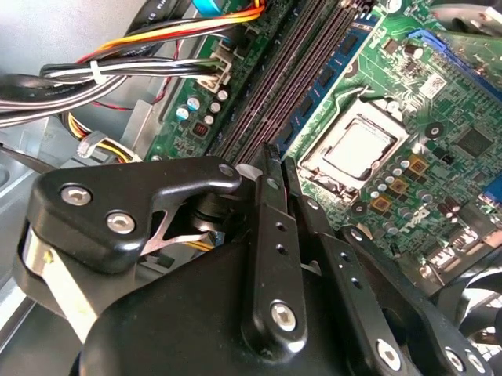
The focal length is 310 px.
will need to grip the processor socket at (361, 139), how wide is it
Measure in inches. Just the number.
2.6

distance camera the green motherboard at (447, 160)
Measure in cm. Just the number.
20.5

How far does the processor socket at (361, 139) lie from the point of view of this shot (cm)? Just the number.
20.2

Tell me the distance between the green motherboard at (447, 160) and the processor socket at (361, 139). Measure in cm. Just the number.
6.0

